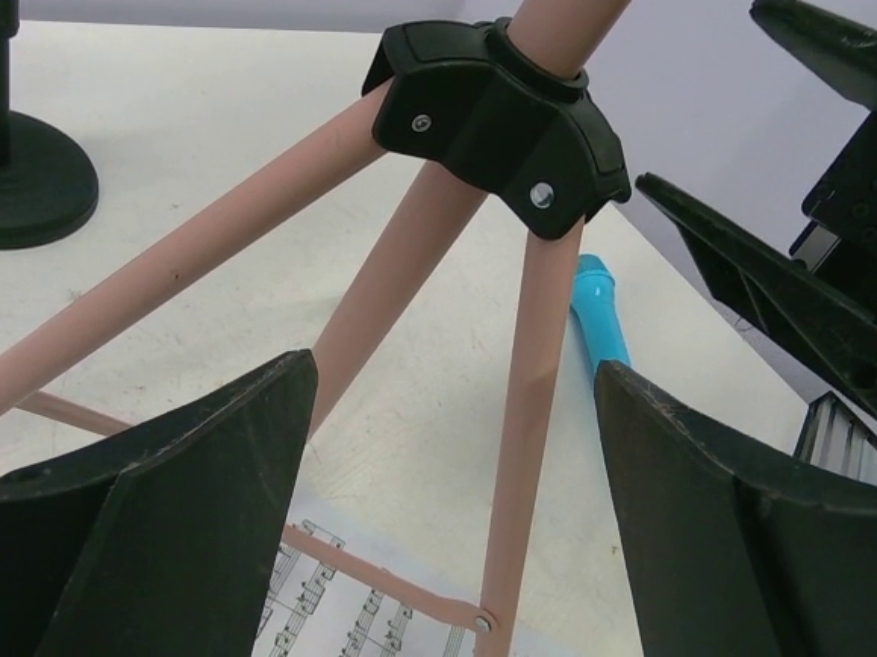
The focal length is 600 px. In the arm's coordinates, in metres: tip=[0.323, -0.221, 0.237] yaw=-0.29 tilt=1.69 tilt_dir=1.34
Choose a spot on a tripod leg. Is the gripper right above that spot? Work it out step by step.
Tripod leg: at (530, 415)
Where the gripper would land: (237, 628)
Error right in the image ≈ 0.028 m
Error up in the image ≈ 0.001 m
Image right, in the arm's axes = (cos(yaw), sin(yaw)) = (cos(-0.29), sin(-0.29)) = (0.958, -0.286)
Image up, in the arm's axes = (-sin(yaw), cos(yaw)) = (0.286, 0.958)
Move = error right · image right + error up · image up = 0.028 · (0.958, -0.286) + 0.001 · (0.286, 0.958) = (0.027, -0.007) m
Target = tip + move = (0.323, -0.221) + (0.027, -0.007) = (0.350, -0.228) m
Length of the move = √(0.027² + (-0.007)²) = 0.028 m
Lined up (within 0.02 m)? 0.028 ≥ 0.02, so no
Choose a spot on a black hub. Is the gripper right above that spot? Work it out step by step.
Black hub: at (499, 112)
Where the gripper would land: (237, 628)
Error right in the image ≈ -0.020 m, after correcting for the viewing angle (in raw pixels, the point is right of the landing spot)
Error up in the image ≈ 0.023 m
Image right, in the arm's axes = (cos(yaw), sin(yaw)) = (cos(-0.29), sin(-0.29)) = (0.958, -0.286)
Image up, in the arm's axes = (-sin(yaw), cos(yaw)) = (0.286, 0.958)
Move = error right · image right + error up · image up = -0.020 · (0.958, -0.286) + 0.023 · (0.286, 0.958) = (-0.013, 0.028) m
Target = tip + move = (0.323, -0.221) + (-0.013, 0.028) = (0.310, -0.193) m
Length of the move = √((-0.013)² + 0.028²) = 0.031 m
Lined up (within 0.02 m)? 0.031 ≥ 0.02, so no
